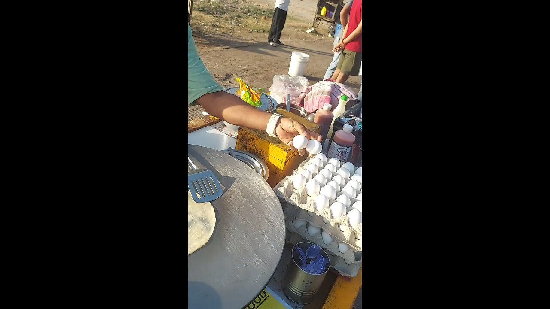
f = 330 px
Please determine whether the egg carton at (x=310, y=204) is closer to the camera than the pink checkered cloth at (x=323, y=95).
Yes.
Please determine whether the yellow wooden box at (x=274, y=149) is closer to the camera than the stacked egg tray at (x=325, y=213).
No.
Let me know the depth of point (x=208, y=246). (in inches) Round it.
~26 in.
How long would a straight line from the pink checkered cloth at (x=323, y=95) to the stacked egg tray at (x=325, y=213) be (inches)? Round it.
~30 in.
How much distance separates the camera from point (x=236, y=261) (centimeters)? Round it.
~65 cm.
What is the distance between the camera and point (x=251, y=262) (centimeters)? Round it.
~66 cm.
